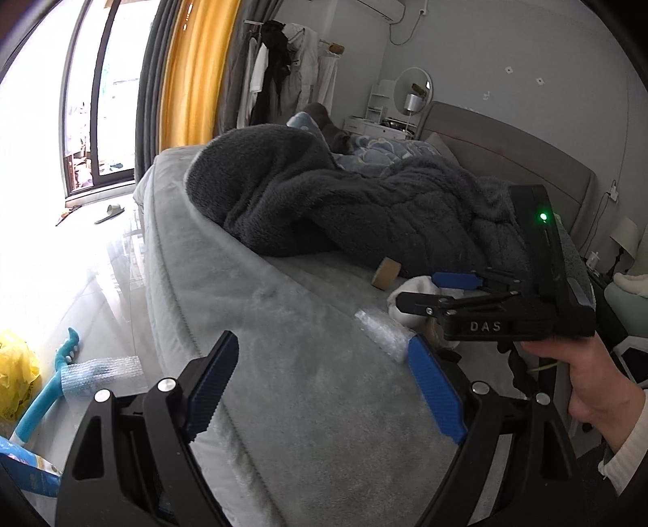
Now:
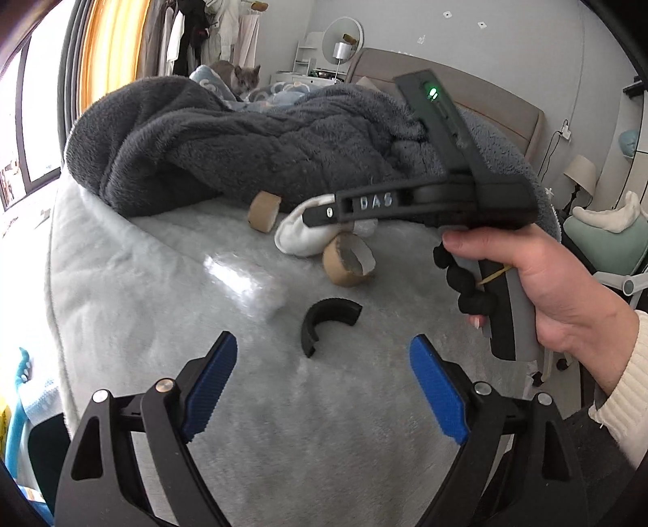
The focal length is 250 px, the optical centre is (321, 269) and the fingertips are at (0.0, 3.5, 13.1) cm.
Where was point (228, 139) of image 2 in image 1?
[361, 209]
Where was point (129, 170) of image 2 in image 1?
[274, 217]
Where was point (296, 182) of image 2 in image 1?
[407, 252]
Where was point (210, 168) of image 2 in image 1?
[347, 231]
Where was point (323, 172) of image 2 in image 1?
[426, 246]
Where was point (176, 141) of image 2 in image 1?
[322, 203]
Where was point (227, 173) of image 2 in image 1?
[358, 238]
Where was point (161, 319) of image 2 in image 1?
[322, 353]
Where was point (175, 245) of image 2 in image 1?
[314, 292]
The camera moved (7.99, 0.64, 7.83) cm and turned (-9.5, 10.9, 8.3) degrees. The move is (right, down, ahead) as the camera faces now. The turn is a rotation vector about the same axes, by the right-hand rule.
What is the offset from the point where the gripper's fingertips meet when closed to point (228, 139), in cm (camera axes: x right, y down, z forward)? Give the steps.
Match in image 1: (361, 209)
Lens distortion: too large to triangulate
Depth by eye ≈ 23.9 cm
Right of the camera ≈ -10.5 cm
Down from the camera ≈ -14.5 cm
From the fingertips = (right, down, depth) - fingertips = (-10.5, -14.5, 23.9) - (0.0, 3.5, 13.1) = (-10.5, -18.0, 10.8) cm
If I closed now, would that point be between the fingertips? no
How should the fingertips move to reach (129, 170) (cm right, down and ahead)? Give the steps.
Match in image 1: (274, 217)
Lens distortion: too large to triangulate
Depth by eye ≈ 19.3 cm
Right of the camera ≈ -20.7 cm
Down from the camera ≈ -10.5 cm
From the fingertips = (right, down, depth) - fingertips = (-20.7, -10.5, 19.3) - (0.0, 3.5, 13.1) = (-20.7, -14.0, 6.2) cm
If I closed now, would that point be between the fingertips? no
